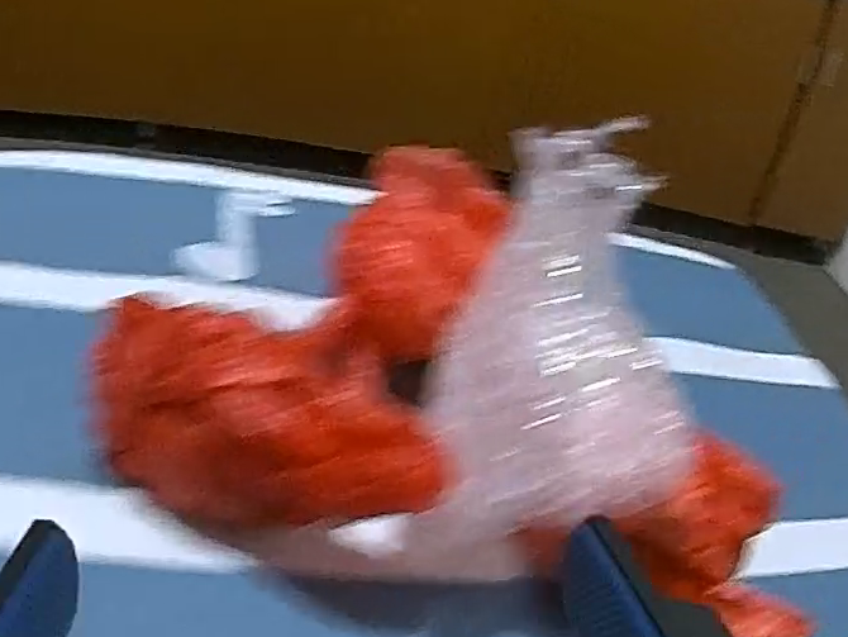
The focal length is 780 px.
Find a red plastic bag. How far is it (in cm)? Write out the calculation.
Pixel: (233, 419)
Endpoints: (264, 526), (272, 330)
Apparent size = √((272 - 264)² + (526 - 330)²) = 196 px
Physical size ≈ 6.0 cm
Distance from the camera = focal length × physical size / apparent size = 780 × 6.0 / 196 = 23.9 cm
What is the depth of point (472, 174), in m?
0.362
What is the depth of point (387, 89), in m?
1.636
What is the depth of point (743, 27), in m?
1.544
